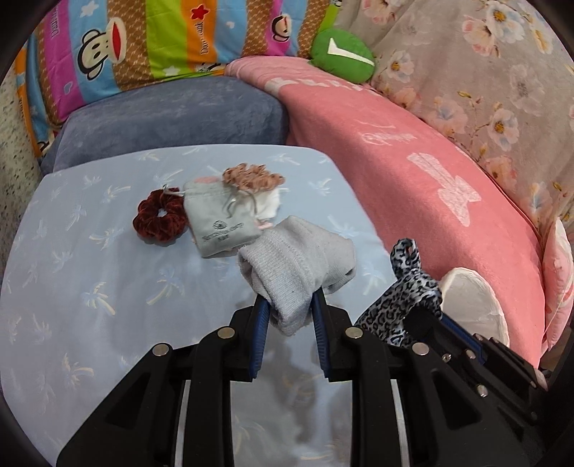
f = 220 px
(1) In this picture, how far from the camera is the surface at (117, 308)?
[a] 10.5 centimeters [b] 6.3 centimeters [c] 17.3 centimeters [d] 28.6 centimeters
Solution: c
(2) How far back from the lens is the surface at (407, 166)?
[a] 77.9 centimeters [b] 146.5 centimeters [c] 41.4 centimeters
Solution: c
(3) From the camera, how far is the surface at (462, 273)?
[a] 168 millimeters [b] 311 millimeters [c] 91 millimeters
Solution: b
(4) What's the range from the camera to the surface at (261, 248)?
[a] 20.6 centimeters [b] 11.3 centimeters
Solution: b
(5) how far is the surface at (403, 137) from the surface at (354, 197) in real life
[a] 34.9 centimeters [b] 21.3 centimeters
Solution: a
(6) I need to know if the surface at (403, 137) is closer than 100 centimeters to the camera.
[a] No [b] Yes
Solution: b
